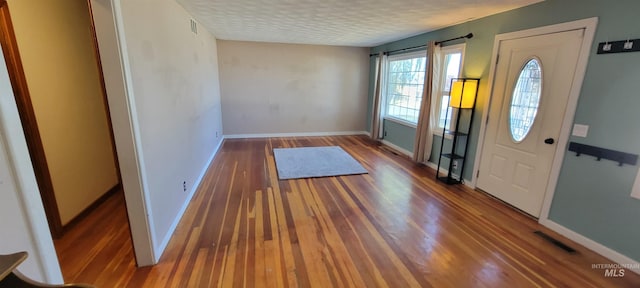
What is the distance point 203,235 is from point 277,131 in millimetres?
4365

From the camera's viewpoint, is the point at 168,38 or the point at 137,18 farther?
the point at 168,38

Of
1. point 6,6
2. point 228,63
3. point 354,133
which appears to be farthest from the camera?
point 354,133

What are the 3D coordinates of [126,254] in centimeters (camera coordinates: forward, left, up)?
(214, 160, -92)

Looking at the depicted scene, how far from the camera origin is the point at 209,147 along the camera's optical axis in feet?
15.0

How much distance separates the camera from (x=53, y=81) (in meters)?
2.32

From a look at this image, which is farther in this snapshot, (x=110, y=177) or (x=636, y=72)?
(x=110, y=177)

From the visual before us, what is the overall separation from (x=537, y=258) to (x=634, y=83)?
1.58m

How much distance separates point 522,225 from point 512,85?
1.56 meters

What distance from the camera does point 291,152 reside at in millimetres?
5211

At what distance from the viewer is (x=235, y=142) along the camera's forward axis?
6.05 metres

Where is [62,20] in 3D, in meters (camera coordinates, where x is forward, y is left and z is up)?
(2.40, 2.40, 1.15)

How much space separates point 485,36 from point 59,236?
504 centimetres

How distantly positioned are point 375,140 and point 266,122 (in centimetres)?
276

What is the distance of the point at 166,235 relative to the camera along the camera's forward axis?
7.57 ft

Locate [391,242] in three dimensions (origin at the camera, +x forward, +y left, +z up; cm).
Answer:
(239, -66, -91)

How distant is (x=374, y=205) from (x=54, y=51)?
3.52 meters

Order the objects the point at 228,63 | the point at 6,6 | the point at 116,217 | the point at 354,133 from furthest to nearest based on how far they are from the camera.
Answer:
1. the point at 354,133
2. the point at 228,63
3. the point at 116,217
4. the point at 6,6

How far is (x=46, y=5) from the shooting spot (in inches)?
87.3

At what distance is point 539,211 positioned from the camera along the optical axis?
9.01 feet

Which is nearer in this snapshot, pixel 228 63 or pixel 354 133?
pixel 228 63

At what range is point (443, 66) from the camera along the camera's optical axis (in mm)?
4105

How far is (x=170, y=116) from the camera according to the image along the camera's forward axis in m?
2.54
